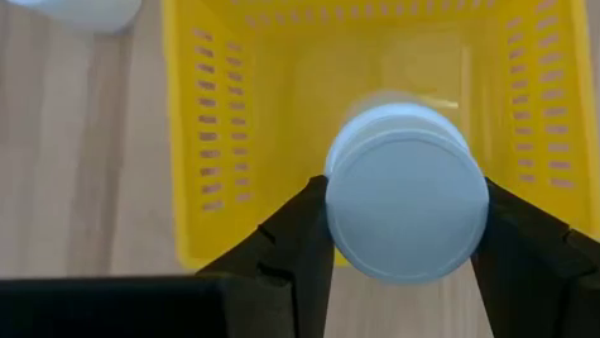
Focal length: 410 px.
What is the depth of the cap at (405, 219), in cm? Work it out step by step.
Actual size ≈ 3.2 cm
Edge pixels: (400, 281), (413, 129)
Size in pixels = sqrt((413 - 400)^2 + (281 - 129)^2) = 153 px
Depth = focal length * actual size / size in pixels = 410 * 3.2 / 153 = 8.6 cm
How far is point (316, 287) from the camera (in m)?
0.075
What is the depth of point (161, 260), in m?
0.205
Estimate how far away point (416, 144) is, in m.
0.082
